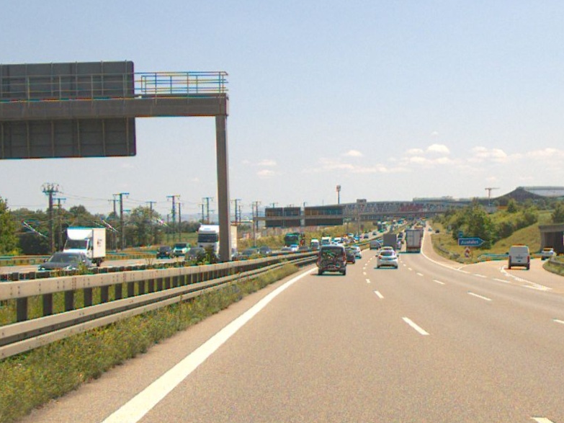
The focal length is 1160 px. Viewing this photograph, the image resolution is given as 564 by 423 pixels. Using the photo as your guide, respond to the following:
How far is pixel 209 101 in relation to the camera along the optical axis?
5413 cm

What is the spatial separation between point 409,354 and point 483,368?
2366 mm

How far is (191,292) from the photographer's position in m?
28.5

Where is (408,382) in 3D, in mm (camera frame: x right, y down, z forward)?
(1553, 2000, 14207)

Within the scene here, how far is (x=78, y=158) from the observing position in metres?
55.9

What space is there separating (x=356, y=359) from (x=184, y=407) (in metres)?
5.88

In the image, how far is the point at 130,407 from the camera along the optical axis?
11.6m

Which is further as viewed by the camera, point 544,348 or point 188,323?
point 188,323

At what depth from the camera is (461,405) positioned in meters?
12.0

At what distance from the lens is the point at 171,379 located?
1427cm

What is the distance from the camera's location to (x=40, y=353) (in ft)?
44.3

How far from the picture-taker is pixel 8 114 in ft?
180

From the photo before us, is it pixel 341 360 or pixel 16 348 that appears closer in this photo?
pixel 16 348

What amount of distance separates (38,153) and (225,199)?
9410mm

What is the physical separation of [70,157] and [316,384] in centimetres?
4351

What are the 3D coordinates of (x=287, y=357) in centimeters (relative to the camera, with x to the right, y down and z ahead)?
(9, 211, 1754)

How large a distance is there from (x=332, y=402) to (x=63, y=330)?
13.5 feet

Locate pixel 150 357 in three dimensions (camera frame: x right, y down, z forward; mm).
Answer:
(-1922, 2045, 17174)

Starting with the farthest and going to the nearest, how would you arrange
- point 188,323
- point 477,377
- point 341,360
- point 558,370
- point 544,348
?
1. point 188,323
2. point 544,348
3. point 341,360
4. point 558,370
5. point 477,377

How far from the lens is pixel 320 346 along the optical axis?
19.5 metres

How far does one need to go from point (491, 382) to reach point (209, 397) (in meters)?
3.78

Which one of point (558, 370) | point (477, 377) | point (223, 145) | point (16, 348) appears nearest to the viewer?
point (16, 348)

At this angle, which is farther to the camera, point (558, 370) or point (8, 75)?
point (8, 75)
